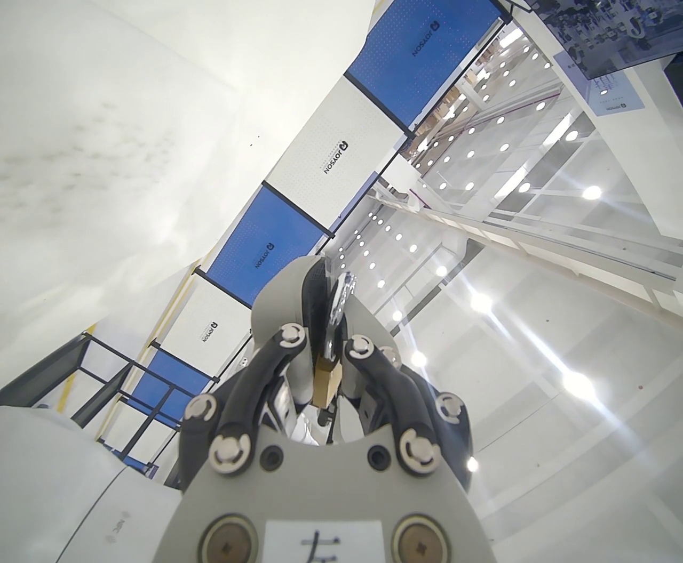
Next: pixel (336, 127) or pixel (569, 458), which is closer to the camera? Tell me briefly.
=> Between pixel (336, 127) and pixel (569, 458), the one closer to the camera is pixel (336, 127).
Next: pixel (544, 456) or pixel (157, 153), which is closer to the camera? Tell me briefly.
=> Between pixel (544, 456) and pixel (157, 153), the one closer to the camera is pixel (157, 153).
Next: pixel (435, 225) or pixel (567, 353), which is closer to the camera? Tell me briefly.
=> Between pixel (435, 225) and pixel (567, 353), the one closer to the camera is pixel (567, 353).
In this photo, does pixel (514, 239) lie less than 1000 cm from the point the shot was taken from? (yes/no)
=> yes
